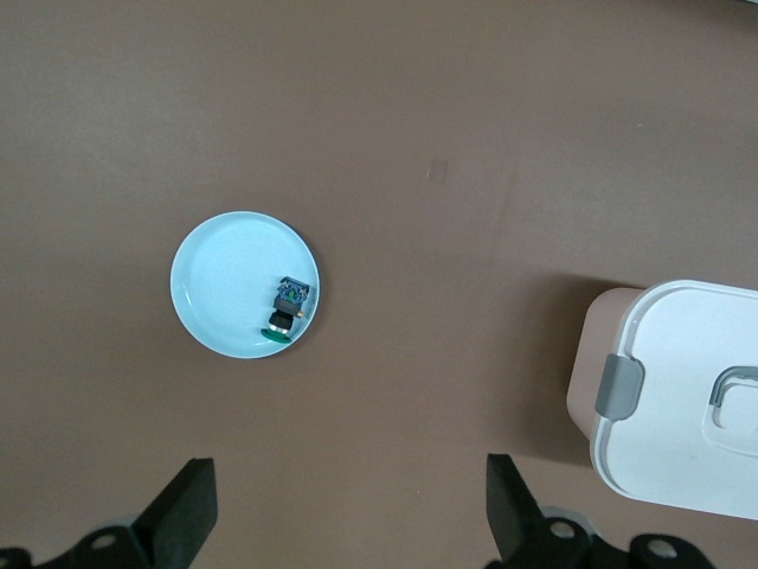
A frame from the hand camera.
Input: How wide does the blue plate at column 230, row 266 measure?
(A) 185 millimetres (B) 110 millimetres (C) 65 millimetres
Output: (A)
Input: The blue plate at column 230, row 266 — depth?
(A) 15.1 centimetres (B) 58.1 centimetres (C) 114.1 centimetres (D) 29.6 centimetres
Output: (B)
